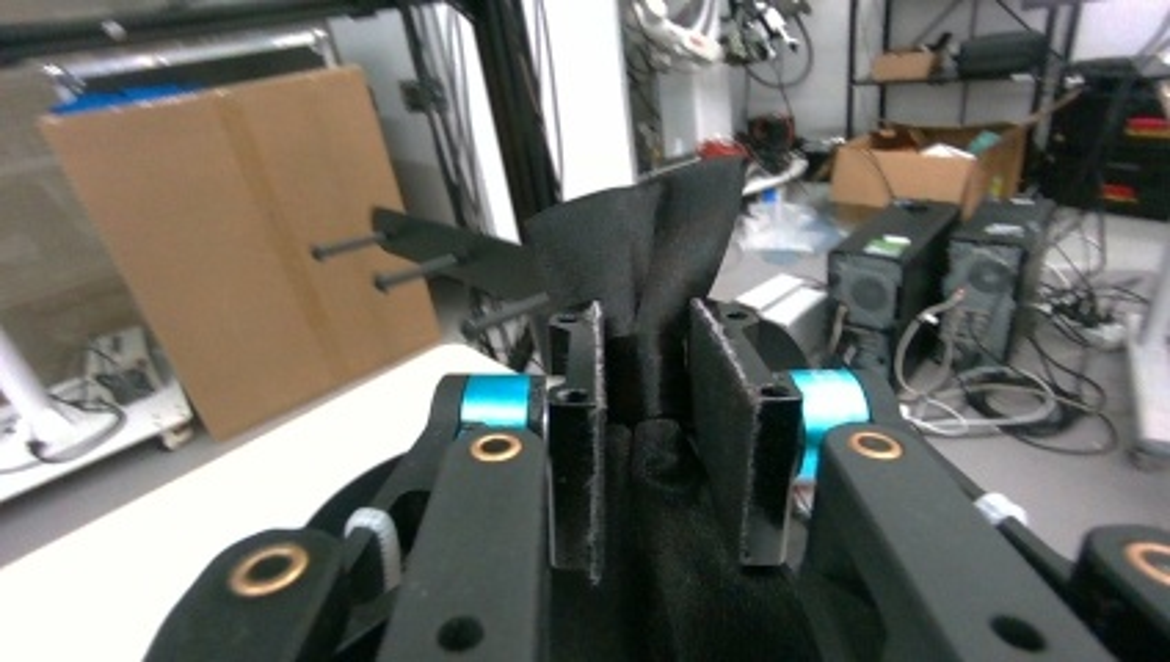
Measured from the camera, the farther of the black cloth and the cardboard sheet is the cardboard sheet.
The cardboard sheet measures 72.5 centimeters across.
